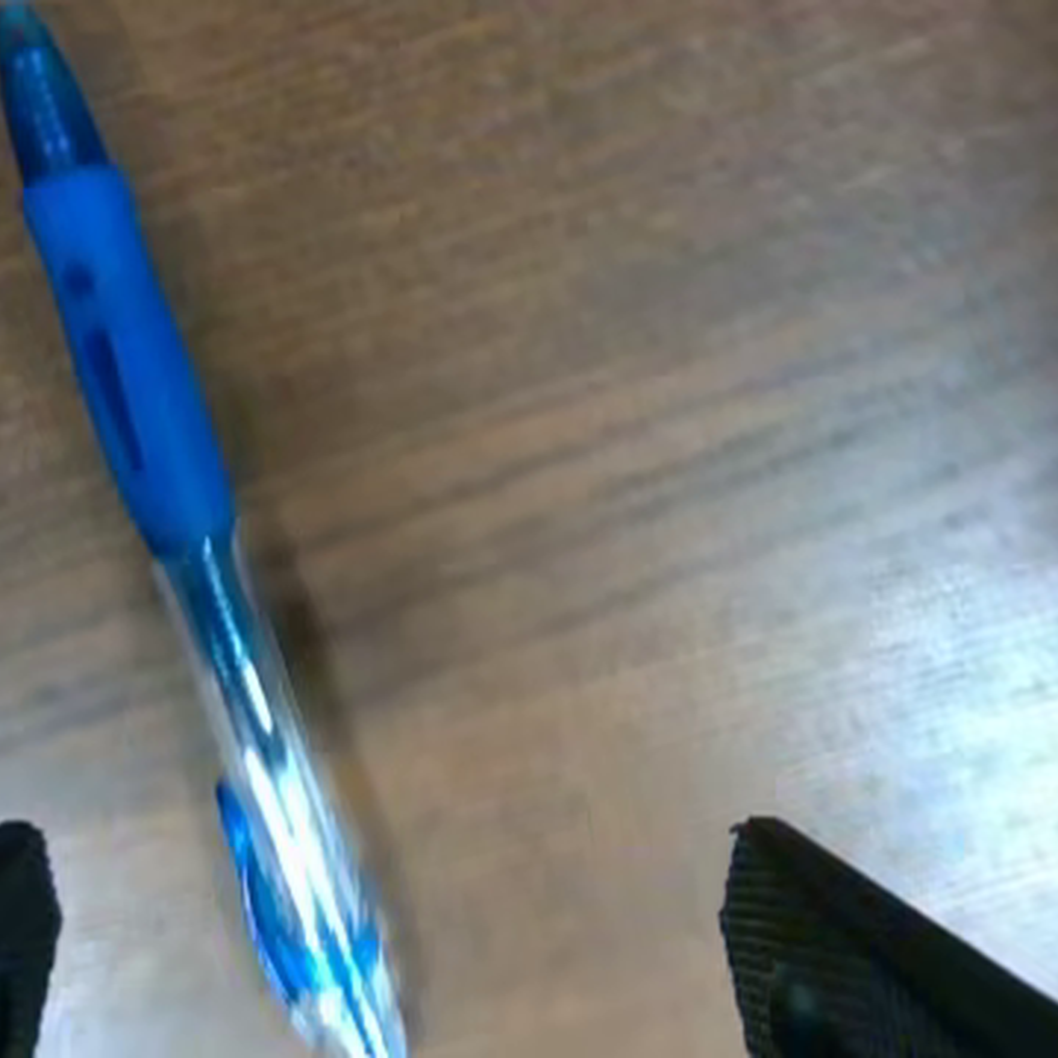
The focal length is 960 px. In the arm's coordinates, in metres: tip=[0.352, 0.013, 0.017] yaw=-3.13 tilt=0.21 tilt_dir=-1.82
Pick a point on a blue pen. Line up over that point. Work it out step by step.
Blue pen: pixel (312, 915)
Spot straight below the gripper: (380, 724)
Gap right in the image ≈ -0.009 m
Gap up in the image ≈ -0.023 m
Image right, in the arm's axes = (cos(yaw), sin(yaw)) = (cos(-3.13), sin(-3.13)) = (-1.000, -0.012)
Image up, in the arm's axes = (-sin(yaw), cos(yaw)) = (0.012, -1.000)
Move = gap right * image right + gap up * image up = -0.009 * (-1.000, -0.012) + (-0.023) * (0.012, -1.000) = (0.009, 0.023) m
Target = tip + move = (0.352, 0.013) + (0.009, 0.023) = (0.361, 0.036) m
Length of the move = sqrt(0.009^2 + 0.023^2) = 0.025 m
Lined up to begin with (within 0.02 m)? 0.025 >= 0.02, so no
